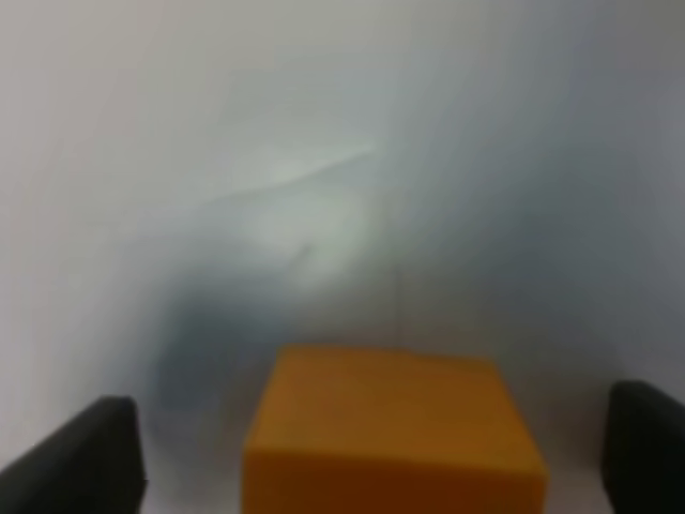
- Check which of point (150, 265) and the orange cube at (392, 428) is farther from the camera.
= point (150, 265)
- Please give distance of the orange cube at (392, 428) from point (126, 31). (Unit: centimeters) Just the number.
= 8.5
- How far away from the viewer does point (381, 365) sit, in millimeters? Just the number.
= 116
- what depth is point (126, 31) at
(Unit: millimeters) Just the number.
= 120
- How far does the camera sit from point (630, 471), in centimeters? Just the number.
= 10.9
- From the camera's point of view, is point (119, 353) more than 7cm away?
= yes
